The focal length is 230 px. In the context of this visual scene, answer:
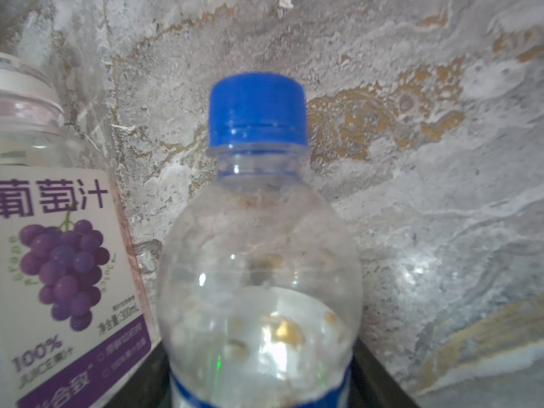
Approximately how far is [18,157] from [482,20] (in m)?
0.178

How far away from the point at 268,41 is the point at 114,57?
0.288 ft

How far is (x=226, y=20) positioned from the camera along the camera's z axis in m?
0.102

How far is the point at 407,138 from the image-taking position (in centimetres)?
8.8

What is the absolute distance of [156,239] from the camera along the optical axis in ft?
0.402

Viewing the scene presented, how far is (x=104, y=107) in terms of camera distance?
124 mm

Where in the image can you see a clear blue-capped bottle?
[259,282]

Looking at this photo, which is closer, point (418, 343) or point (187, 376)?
point (187, 376)

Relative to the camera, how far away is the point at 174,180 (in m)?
0.116

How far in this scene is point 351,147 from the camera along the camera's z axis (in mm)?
93

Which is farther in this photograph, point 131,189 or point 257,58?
point 131,189

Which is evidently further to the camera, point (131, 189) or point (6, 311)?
point (131, 189)

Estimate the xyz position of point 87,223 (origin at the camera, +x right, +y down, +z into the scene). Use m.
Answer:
(-0.086, 0.009, 0.102)

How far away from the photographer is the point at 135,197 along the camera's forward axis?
124mm

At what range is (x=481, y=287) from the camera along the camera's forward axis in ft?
0.285

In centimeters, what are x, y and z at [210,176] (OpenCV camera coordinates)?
(-3.1, -1.3, 11.0)

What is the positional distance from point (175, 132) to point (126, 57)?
0.162ft

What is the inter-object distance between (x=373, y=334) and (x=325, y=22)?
12.0cm
